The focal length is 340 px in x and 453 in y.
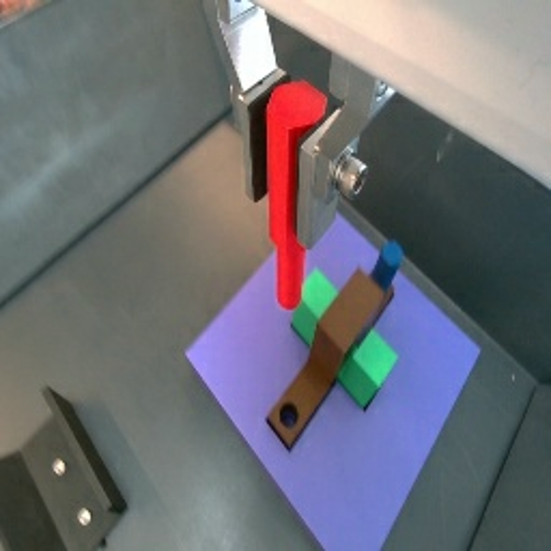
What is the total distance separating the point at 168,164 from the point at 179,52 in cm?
13.3

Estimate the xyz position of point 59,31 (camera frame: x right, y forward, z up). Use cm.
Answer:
(-28.0, 44.2, 24.4)

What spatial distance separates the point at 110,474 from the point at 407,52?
1.324 ft

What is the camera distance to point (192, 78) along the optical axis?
21.22 inches

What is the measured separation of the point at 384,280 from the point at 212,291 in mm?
219

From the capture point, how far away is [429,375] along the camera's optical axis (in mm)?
353

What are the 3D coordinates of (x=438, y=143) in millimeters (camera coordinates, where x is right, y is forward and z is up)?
(191, 378, 112)

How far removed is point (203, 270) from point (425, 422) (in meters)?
0.299

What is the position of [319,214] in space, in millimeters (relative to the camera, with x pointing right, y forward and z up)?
(19, 129, 18)

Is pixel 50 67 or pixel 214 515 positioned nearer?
pixel 214 515

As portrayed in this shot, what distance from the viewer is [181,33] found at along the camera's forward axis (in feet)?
1.721

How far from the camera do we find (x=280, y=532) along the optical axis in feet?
1.122

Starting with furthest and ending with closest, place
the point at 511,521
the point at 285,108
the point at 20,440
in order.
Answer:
the point at 20,440 → the point at 511,521 → the point at 285,108

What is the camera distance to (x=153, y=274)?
45.3 centimetres

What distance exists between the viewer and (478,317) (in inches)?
17.02

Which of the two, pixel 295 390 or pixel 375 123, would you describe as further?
pixel 375 123

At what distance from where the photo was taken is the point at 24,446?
36.1cm

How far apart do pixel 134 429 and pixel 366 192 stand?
381mm

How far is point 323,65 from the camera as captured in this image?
0.440 metres

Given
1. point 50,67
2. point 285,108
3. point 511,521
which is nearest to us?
point 285,108

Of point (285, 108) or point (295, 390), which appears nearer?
point (285, 108)

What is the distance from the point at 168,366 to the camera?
1.330ft

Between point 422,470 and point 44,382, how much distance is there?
44.3cm
